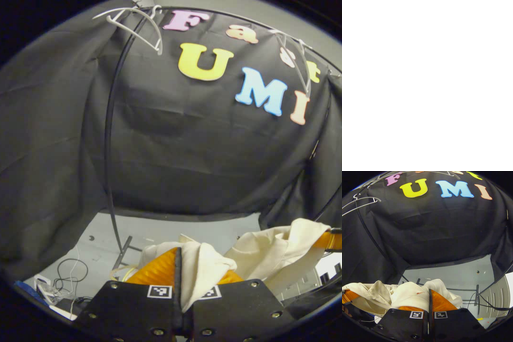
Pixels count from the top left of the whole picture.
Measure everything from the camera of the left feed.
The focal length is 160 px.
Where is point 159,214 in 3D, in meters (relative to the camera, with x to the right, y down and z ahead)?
(-0.105, 0.420, 1.260)

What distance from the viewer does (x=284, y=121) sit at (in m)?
0.80

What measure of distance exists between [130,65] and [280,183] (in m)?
1.44

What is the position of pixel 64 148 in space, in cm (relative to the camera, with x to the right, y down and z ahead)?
(-65.9, -15.7, 75.2)

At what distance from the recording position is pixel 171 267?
9.4cm

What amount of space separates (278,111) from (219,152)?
0.56 metres

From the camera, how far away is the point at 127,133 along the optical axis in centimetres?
89.9

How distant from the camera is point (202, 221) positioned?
49.43 inches

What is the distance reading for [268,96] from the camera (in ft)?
2.41

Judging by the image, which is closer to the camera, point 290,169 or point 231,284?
point 231,284

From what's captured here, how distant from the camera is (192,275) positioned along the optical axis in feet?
0.26

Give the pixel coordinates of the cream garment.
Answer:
[274,251]

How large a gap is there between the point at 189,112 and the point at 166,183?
56.6cm

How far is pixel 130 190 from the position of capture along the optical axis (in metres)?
1.11

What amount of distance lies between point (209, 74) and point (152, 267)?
3.322 feet

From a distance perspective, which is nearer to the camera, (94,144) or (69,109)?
(69,109)

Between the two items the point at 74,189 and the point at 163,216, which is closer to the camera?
the point at 74,189

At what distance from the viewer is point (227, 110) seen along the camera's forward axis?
0.82 metres
